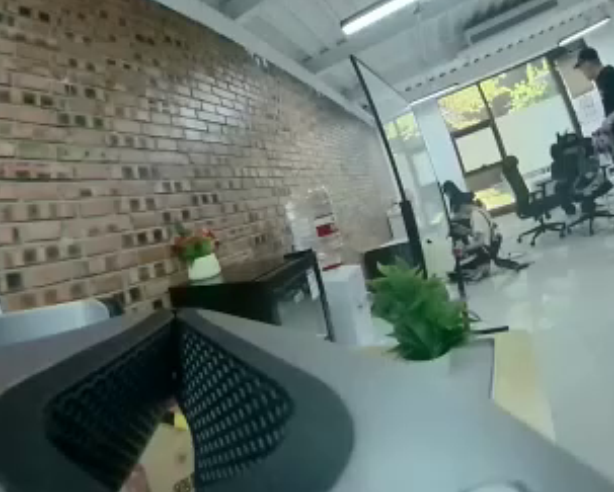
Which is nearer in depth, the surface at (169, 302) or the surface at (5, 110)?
The surface at (5, 110)

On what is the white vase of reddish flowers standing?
On the dark cabinet

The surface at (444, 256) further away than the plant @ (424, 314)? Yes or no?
Yes

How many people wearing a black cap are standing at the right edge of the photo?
One person

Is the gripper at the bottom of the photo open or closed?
The gripper appears to be open at the near end, although its two mesh-patterned fingers converge towards their far ends.

